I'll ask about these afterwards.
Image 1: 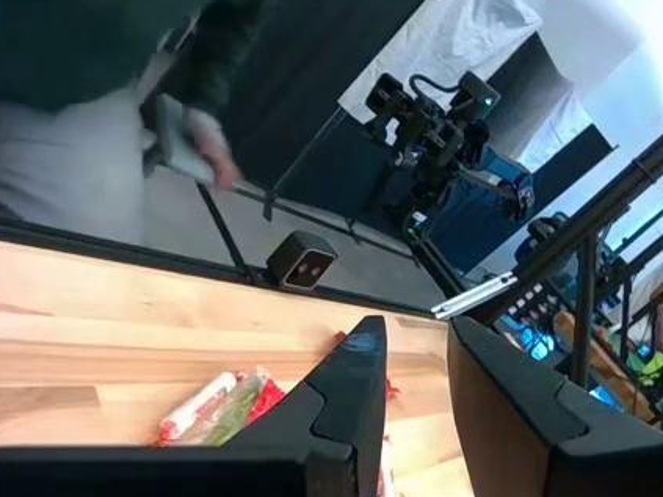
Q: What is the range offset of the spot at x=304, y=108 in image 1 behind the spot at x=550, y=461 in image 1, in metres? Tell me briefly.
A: That's about 1.67 m.
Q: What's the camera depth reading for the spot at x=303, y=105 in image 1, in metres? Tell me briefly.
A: Around 1.72 m.
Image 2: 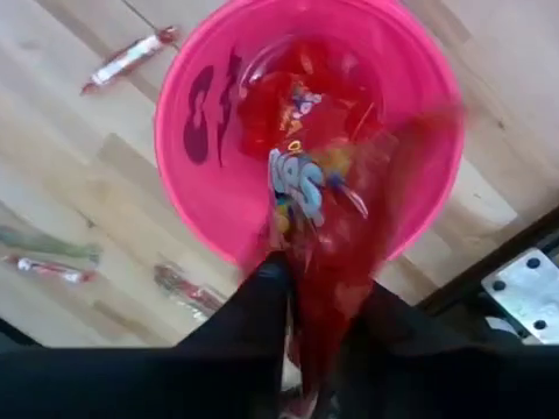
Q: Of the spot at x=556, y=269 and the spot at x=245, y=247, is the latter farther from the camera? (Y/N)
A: N
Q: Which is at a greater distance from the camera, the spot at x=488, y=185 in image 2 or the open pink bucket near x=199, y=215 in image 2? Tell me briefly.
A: The spot at x=488, y=185 in image 2.
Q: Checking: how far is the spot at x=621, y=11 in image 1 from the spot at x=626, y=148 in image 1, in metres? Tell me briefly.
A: Close to 0.97 m.
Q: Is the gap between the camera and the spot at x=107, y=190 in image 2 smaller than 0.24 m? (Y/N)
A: N
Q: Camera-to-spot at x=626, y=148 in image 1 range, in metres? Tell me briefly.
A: About 3.67 m.
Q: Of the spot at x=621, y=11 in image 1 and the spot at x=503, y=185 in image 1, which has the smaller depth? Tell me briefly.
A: the spot at x=503, y=185 in image 1
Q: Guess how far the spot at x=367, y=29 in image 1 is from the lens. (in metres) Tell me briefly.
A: Roughly 1.69 m from the viewpoint.
